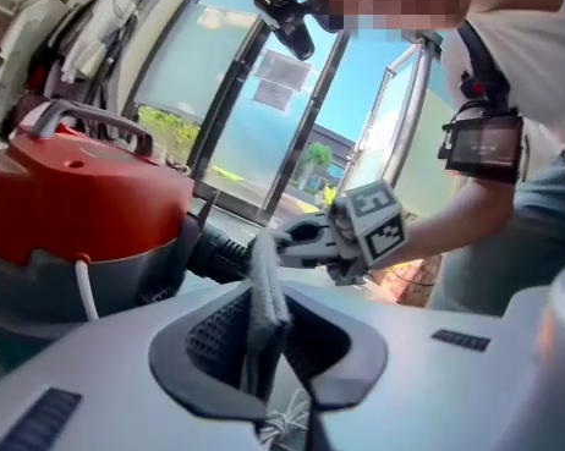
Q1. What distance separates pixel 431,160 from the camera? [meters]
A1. 1.455 m from the camera.

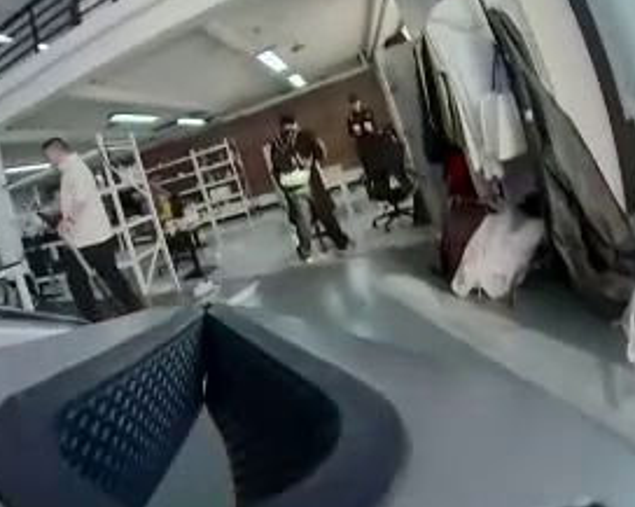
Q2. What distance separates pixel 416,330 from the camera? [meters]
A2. 1.990 m from the camera.

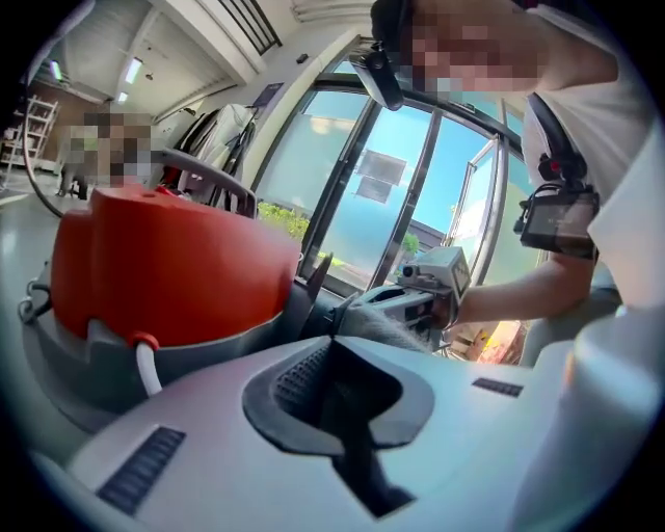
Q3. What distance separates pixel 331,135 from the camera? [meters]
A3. 1.593 m from the camera.

